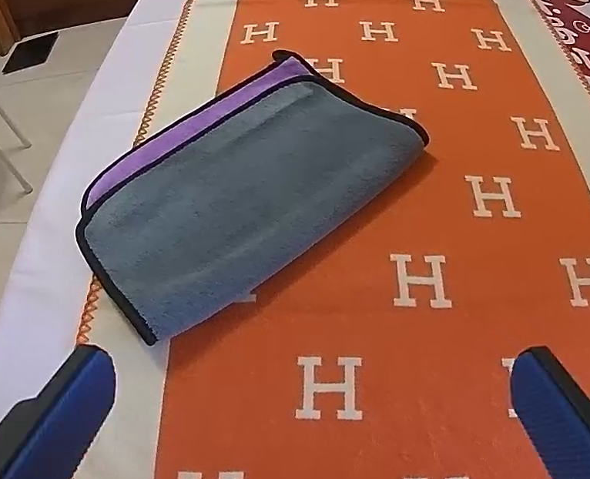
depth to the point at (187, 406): 0.32 m
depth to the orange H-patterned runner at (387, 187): 0.41 m
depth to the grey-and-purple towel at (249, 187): 0.41 m
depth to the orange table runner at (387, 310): 0.35 m
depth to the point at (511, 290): 0.35 m
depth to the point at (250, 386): 0.32 m
